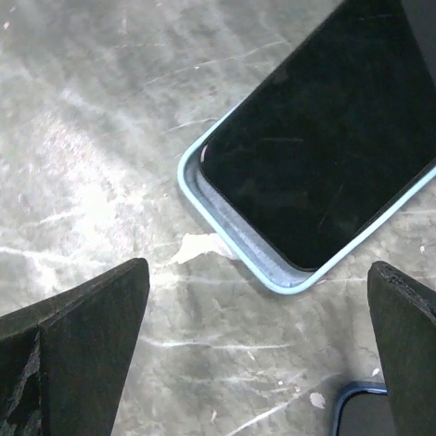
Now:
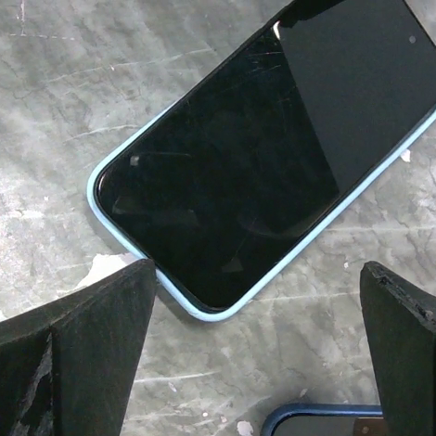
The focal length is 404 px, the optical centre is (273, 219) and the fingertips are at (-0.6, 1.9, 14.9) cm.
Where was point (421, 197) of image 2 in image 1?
out of view
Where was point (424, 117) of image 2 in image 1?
out of view
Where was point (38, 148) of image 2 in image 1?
[138, 143]
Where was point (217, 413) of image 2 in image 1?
[291, 383]
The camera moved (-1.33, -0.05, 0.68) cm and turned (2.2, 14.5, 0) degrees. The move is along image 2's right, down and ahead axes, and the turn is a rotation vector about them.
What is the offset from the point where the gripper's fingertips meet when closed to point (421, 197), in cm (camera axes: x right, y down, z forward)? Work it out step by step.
Same point in image 1: out of view, so can't triangulate
Estimated depth ≈ 19.3 cm
Right of the camera = (x - centre x) * depth / focal length = (421 - 273) * 19.3 / 404 = 7.1 cm
Down from the camera = (y - centre y) * depth / focal length = (197 - 219) * 19.3 / 404 = -1.1 cm
Offset = (right, down, depth) - fingertips = (7.1, -1.1, 19.3) - (-0.6, 1.9, 14.9) = (7.7, -3.0, 4.4) cm
Is that point where the fingertips would close? no
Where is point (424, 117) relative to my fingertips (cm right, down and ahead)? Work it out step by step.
Same point in image 1: out of view, so can't triangulate
Estimated depth ≈ 18.0 cm
Right of the camera = (x - centre x) * depth / focal length = (424 - 273) * 18.0 / 404 = 6.7 cm
Down from the camera = (y - centre y) * depth / focal length = (117 - 219) * 18.0 / 404 = -4.5 cm
Offset = (right, down, depth) - fingertips = (6.7, -4.5, 18.0) - (-0.6, 1.9, 14.9) = (7.3, -6.4, 3.1) cm
Is that point where the fingertips would close? no
